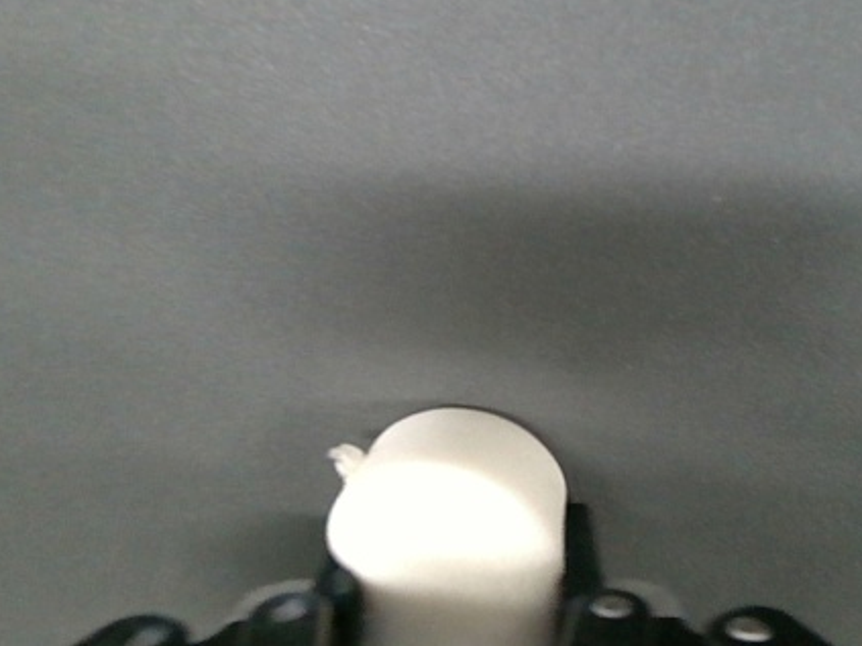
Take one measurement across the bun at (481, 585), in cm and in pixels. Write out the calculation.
True size ≈ 3.3 cm
Endpoints: (359, 585), (561, 585)
Size in pixels = 561 - 359 = 202 px
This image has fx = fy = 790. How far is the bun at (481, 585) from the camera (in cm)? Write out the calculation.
Depth = focal length × true size / size in pixels = 790 × 3.3 / 202 = 12.9 cm
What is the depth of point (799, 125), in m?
0.138
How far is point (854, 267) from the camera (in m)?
0.144
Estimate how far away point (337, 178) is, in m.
0.143
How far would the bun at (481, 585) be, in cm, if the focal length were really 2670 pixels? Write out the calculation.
Depth = focal length × true size / size in pixels = 2670 × 3.3 / 202 = 43.6 cm
